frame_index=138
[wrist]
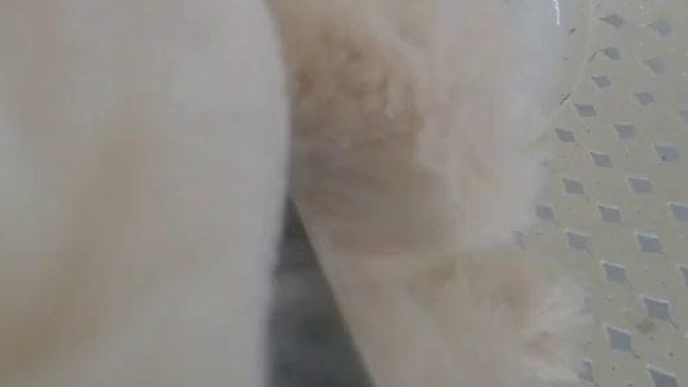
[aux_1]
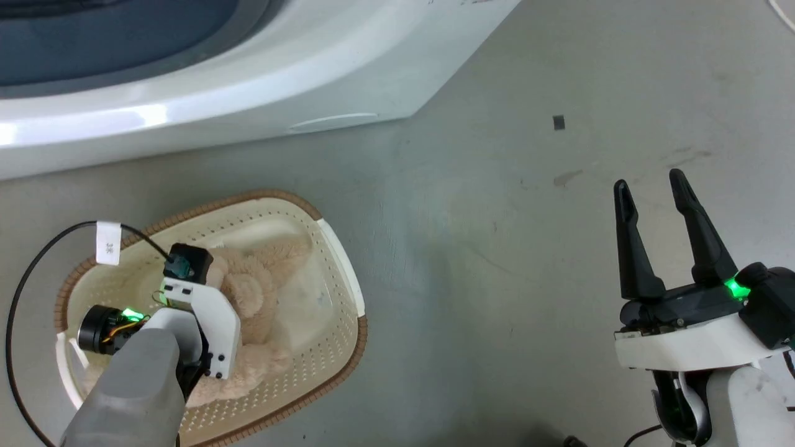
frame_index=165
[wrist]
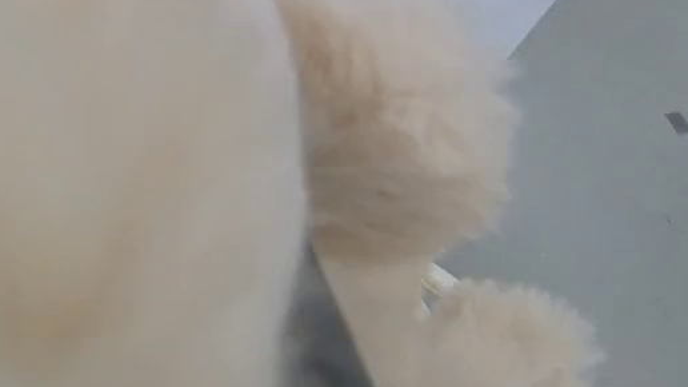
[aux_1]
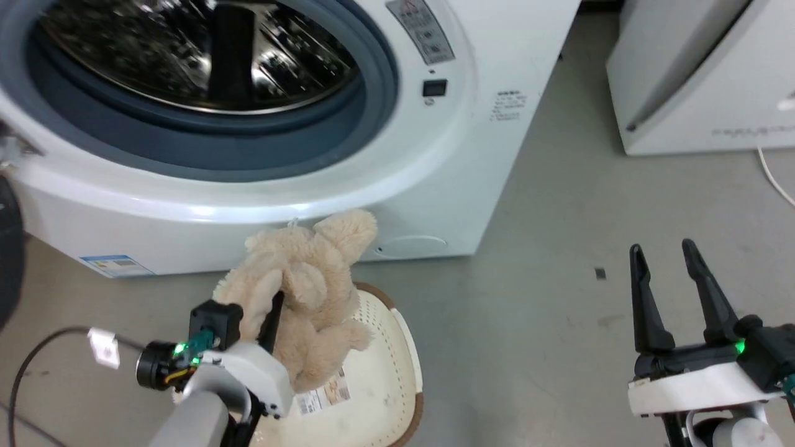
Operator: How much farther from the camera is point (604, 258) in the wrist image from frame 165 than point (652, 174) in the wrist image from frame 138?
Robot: 13.1 inches.
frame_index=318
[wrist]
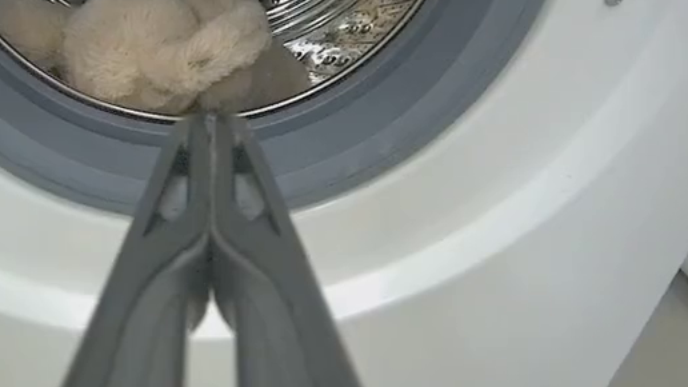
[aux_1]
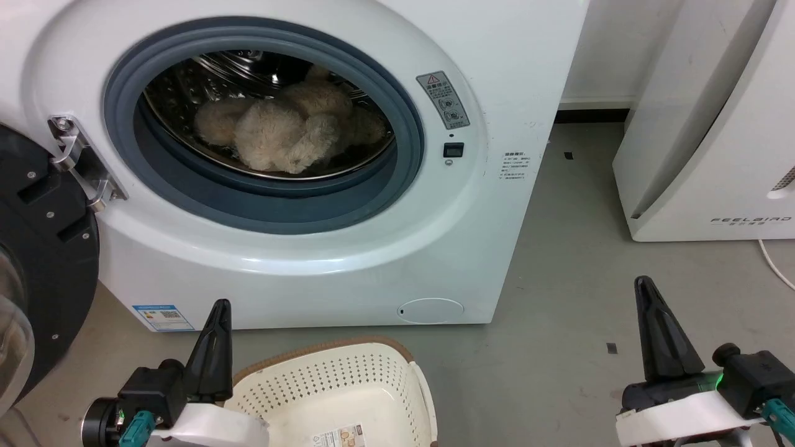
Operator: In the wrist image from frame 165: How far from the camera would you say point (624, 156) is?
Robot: 23.7 inches.
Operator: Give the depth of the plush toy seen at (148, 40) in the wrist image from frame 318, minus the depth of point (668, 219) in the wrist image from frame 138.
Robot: 7.9 inches.
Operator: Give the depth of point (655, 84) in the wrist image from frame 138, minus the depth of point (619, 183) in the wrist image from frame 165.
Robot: -14.2 inches.
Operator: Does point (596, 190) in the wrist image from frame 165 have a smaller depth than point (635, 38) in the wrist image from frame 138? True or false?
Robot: False.
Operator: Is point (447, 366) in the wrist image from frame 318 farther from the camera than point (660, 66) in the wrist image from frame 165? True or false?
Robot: False.
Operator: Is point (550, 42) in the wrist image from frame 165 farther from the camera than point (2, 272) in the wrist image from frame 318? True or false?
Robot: True.
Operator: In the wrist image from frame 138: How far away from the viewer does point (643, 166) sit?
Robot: 8.9 inches.
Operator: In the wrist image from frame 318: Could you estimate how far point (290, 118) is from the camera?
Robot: 16.8 inches.
